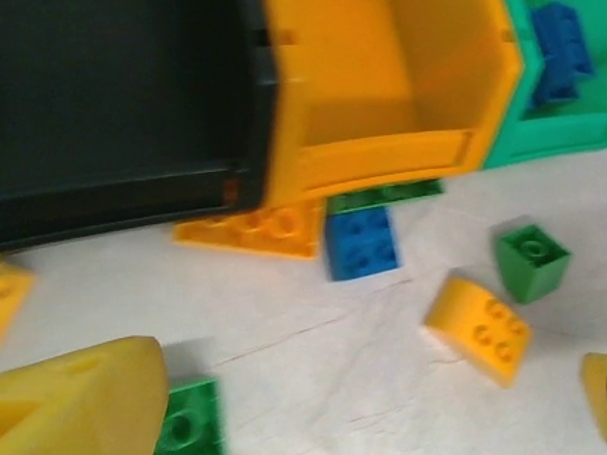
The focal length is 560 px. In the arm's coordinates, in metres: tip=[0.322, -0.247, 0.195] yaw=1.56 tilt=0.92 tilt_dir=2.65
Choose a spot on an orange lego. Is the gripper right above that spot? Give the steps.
Orange lego: pixel (468, 319)
Where the gripper would land: (174, 355)
Offset right in the image ~ 0.143 m
Offset up in the image ~ 0.017 m
Image right, in the arm's axes = (cos(yaw), sin(yaw)) = (cos(1.56), sin(1.56)) = (0.011, 1.000)
Image up, in the arm's axes = (-sin(yaw), cos(yaw)) = (-1.000, 0.011)
Move = offset right * image right + offset up * image up = 0.143 * (0.011, 1.000) + 0.017 * (-1.000, 0.011) = (-0.015, 0.143) m
New position = tip + move = (0.322, -0.247) + (-0.015, 0.143) = (0.307, -0.104) m
Length of the move = sqrt((-0.015)**2 + 0.143**2) = 0.144 m
Lined up (within 0.02 m)? 0.144 >= 0.02, so no
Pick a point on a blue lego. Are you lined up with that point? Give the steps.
Blue lego: pixel (361, 250)
Where the gripper would land: (174, 355)
Offset right in the image ~ 0.077 m
Offset up in the image ~ 0.048 m
Image right, in the arm's axes = (cos(yaw), sin(yaw)) = (cos(1.56), sin(1.56)) = (0.011, 1.000)
Image up, in the arm's axes = (-sin(yaw), cos(yaw)) = (-1.000, 0.011)
Move = offset right * image right + offset up * image up = 0.077 * (0.011, 1.000) + 0.048 * (-1.000, 0.011) = (-0.047, 0.078) m
New position = tip + move = (0.322, -0.247) + (-0.047, 0.078) = (0.275, -0.169) m
Length of the move = sqrt((-0.047)**2 + 0.078**2) = 0.091 m
Lined up (within 0.02 m)? 0.091 >= 0.02, so no
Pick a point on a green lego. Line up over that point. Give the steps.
Green lego: pixel (534, 262)
Where the gripper would land: (174, 355)
Offset right in the image ~ 0.189 m
Offset up in the image ~ 0.049 m
Image right, in the arm's axes = (cos(yaw), sin(yaw)) = (cos(1.56), sin(1.56)) = (0.011, 1.000)
Image up, in the arm's axes = (-sin(yaw), cos(yaw)) = (-1.000, 0.011)
Move = offset right * image right + offset up * image up = 0.189 * (0.011, 1.000) + 0.049 * (-1.000, 0.011) = (-0.047, 0.190) m
New position = tip + move = (0.322, -0.247) + (-0.047, 0.190) = (0.275, -0.057) m
Length of the move = sqrt((-0.047)**2 + 0.190**2) = 0.196 m
Already lined up (within 0.02 m)? 0.196 >= 0.02, so no
